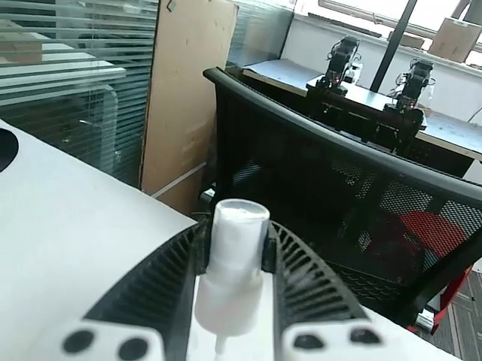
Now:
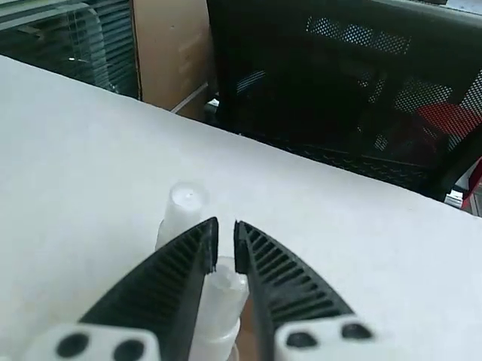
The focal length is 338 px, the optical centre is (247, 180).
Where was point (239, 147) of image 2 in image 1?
hidden
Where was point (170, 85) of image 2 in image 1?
[172, 161]
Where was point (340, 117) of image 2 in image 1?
[325, 226]
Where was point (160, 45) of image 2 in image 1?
[169, 127]
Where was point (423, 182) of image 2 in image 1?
[397, 298]
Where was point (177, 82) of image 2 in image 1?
[178, 159]
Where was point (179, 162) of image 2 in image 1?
hidden
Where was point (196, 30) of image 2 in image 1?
[203, 117]
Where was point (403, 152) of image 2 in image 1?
[380, 267]
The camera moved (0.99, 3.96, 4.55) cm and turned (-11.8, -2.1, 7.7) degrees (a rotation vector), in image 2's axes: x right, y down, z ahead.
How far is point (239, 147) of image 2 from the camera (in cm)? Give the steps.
In image 1: hidden, so can't triangulate
Depth ~ 42.8 cm
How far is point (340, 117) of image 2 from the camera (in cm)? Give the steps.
In image 1: (325, 226)
Lens distortion: small
With the camera's turn undone = (325, 226) rotated by (11.8, 2.1, -7.7) degrees = (339, 145)
Disparity in y = 145 - 117 = 28 px
Pixels from centre = 145 - 180 = -35 px
Depth = (focal length * move down - pixels from centre * move ahead) / disparity = (338 * 3.96 - (-35) * 4.55) / 28 = (1338.48 - (-159.25)) / 28 = 1497.73 / 28 = 53.5 cm
